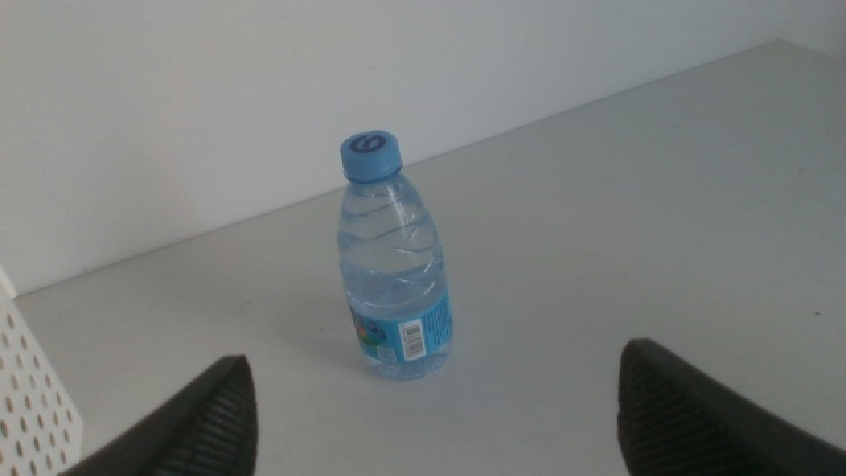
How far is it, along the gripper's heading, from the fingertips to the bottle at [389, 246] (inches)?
Estimated 8.4 in.
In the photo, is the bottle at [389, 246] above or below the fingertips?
The bottle at [389, 246] appears above the fingertips in the photo.
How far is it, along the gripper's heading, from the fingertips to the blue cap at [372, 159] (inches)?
Estimated 8.3 in.
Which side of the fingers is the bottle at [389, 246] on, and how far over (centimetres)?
My estimate is 2.3 cm left.
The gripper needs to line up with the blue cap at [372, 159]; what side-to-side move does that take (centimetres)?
About 3.1 cm left, I think.
